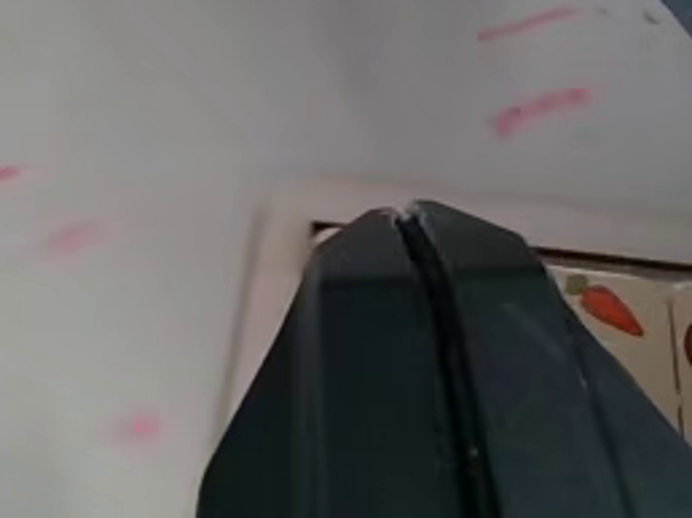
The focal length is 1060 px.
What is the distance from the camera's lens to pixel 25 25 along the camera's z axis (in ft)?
0.661

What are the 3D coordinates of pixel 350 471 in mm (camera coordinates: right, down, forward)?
(0, 12, 66)

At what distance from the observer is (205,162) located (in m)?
0.187

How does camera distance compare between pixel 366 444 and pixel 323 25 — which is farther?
pixel 323 25

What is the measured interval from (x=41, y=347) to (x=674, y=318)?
100 mm

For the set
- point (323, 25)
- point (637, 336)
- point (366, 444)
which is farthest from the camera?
point (323, 25)

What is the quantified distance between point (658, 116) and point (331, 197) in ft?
0.214

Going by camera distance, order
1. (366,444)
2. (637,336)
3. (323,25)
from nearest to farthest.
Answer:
(366,444), (637,336), (323,25)

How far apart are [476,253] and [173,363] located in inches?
3.66

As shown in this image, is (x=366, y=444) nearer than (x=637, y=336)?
Yes

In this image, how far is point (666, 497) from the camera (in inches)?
2.62

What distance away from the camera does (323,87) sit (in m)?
0.198

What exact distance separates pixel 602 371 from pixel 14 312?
119 millimetres

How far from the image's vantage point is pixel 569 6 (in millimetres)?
214

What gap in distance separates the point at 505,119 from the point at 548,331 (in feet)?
0.418

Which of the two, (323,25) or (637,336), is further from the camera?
(323,25)

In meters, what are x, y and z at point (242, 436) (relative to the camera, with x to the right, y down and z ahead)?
(-0.007, 0.011, 0.070)

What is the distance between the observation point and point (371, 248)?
0.085 meters

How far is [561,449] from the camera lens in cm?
6.7

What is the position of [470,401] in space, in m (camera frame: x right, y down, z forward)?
(0.008, 0.009, 0.070)

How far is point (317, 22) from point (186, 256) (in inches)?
2.33

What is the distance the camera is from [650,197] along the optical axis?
0.189m

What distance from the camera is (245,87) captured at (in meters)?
0.197
